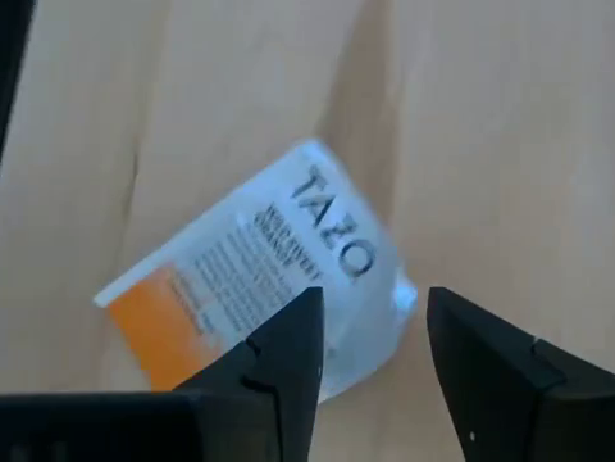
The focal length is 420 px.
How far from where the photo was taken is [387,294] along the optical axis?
0.370ft

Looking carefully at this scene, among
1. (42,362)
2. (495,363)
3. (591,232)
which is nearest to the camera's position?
(495,363)

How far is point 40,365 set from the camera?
0.131 meters

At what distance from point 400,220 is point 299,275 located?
0.107ft

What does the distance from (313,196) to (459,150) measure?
0.144 ft

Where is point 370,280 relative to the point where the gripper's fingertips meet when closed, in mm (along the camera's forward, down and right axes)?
(6, -5, -3)

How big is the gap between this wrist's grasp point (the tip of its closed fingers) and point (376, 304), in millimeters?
5

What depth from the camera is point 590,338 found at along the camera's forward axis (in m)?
0.104

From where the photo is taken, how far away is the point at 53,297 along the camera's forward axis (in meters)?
0.133

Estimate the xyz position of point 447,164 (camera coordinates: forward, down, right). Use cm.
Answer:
(11.6, -1.9, 4.0)

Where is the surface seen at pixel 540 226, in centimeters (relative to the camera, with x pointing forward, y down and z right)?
(11.0, -0.1, 6.4)

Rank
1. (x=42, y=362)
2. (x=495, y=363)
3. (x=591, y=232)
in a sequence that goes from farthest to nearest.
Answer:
1. (x=42, y=362)
2. (x=591, y=232)
3. (x=495, y=363)

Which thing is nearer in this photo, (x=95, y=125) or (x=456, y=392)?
(x=456, y=392)

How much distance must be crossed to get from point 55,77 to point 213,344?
102 mm

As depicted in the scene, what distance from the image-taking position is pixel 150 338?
0.121m

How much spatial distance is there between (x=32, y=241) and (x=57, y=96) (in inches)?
1.87

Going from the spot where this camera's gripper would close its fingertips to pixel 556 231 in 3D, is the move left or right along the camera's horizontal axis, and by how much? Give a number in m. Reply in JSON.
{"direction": "right", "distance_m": 0.048}

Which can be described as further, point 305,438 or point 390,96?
point 390,96

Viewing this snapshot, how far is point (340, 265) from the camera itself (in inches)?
4.54

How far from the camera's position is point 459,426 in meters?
0.084

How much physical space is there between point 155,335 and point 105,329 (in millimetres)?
19

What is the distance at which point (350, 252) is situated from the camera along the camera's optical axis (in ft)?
0.380

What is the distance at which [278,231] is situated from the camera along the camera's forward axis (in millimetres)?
119

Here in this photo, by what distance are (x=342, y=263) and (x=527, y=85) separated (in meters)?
0.074

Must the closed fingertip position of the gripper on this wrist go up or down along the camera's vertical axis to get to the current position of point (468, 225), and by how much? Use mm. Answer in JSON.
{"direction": "up", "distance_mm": 20}

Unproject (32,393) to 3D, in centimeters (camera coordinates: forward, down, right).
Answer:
(13.4, 5.0, -8.4)

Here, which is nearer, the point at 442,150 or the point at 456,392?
the point at 456,392
